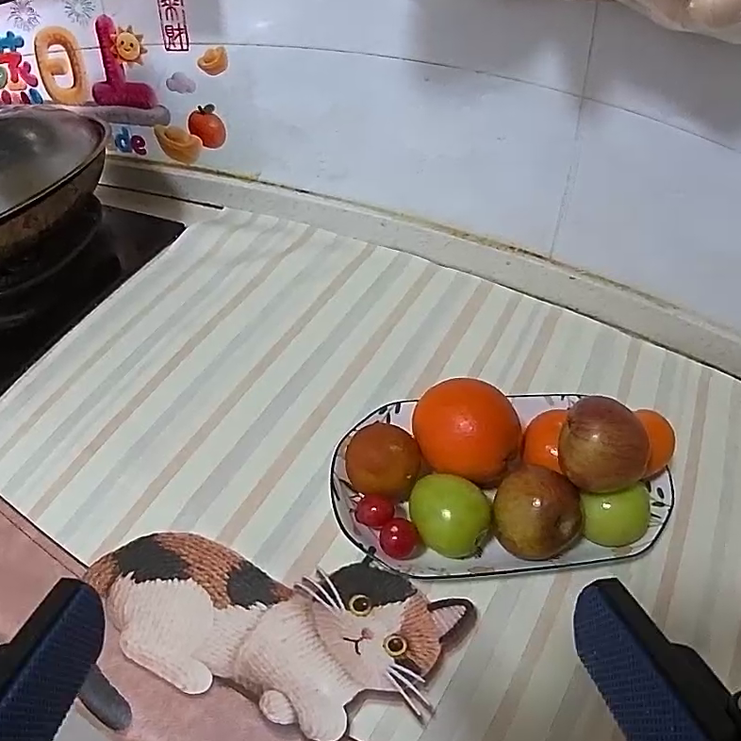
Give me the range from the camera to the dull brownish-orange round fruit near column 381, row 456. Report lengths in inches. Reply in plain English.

In this image, the depth of the dull brownish-orange round fruit near column 381, row 456 is roughly 15.7 in.

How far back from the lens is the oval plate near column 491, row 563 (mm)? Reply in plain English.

Looking through the camera, the oval plate near column 491, row 563 is about 388 mm away.

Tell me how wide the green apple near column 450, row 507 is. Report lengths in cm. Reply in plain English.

For the green apple near column 450, row 507, the width is 5.8 cm.

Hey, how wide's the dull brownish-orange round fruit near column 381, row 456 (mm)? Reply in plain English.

Edge to edge, the dull brownish-orange round fruit near column 381, row 456 spans 55 mm.

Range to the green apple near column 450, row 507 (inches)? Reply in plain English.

The camera is separated from the green apple near column 450, row 507 by 14.9 in.

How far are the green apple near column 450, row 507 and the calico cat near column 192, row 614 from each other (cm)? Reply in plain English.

The distance separating the green apple near column 450, row 507 and the calico cat near column 192, row 614 is roughly 19.8 cm.

